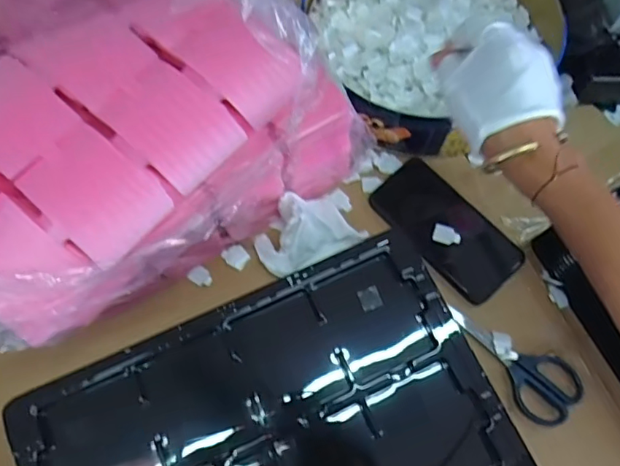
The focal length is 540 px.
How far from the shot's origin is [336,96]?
1.648 feet

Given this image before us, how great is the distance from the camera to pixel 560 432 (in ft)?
1.729

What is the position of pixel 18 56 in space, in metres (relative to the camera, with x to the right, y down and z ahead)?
(-0.244, -0.147, 0.450)

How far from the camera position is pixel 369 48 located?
638 millimetres

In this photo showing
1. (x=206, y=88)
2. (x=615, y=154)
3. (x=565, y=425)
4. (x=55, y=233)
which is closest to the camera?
(x=55, y=233)

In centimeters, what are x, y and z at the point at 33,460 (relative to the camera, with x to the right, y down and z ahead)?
(-21.8, 17.9, 42.4)

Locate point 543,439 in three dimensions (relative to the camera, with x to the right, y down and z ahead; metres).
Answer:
(0.228, 0.202, 0.528)

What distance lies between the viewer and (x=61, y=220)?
404mm

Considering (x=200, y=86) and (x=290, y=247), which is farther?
(x=290, y=247)

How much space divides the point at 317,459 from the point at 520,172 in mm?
433

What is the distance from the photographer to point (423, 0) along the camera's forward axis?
65.8 cm

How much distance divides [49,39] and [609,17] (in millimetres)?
572

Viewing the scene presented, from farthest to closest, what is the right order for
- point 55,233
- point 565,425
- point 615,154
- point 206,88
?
point 615,154
point 565,425
point 206,88
point 55,233

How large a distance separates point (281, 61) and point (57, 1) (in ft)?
0.676

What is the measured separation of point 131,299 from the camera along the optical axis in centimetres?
55.9

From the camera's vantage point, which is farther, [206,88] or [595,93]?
[595,93]

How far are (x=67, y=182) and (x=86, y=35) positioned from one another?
0.444 ft

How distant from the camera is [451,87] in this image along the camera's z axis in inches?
16.82

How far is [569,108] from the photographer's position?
0.655 meters

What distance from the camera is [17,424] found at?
1.410 ft

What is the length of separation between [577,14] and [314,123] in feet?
1.137

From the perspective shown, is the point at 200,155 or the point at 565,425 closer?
the point at 200,155

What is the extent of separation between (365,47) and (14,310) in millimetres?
465
